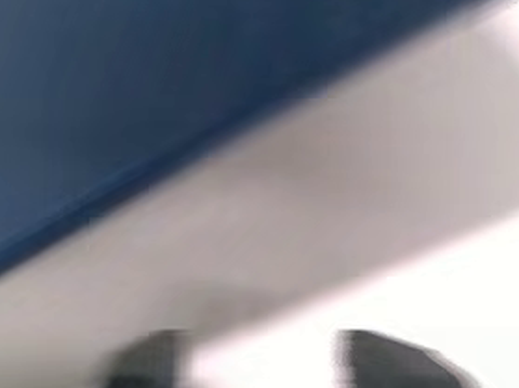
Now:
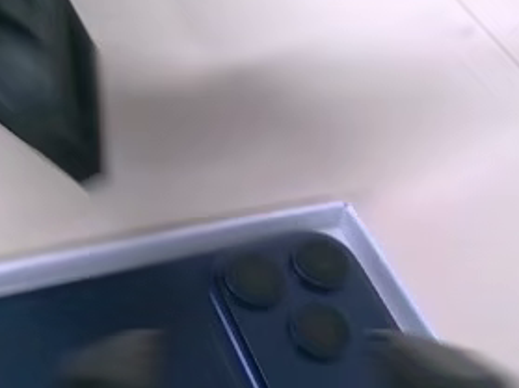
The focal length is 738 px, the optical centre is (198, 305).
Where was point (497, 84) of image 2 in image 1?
out of view
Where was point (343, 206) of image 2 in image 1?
out of view
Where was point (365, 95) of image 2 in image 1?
out of view
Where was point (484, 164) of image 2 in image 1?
out of view
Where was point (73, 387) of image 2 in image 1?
on the gripper
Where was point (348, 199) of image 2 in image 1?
out of view
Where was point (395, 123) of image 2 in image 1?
out of view
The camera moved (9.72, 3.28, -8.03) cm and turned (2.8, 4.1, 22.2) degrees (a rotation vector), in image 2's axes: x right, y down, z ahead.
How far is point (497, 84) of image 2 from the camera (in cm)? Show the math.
Match in image 1: out of view, so can't triangulate
Depth by eye ≈ 26.4 cm
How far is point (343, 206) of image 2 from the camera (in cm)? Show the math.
Match in image 1: out of view, so can't triangulate
Depth by eye ≈ 21.4 cm
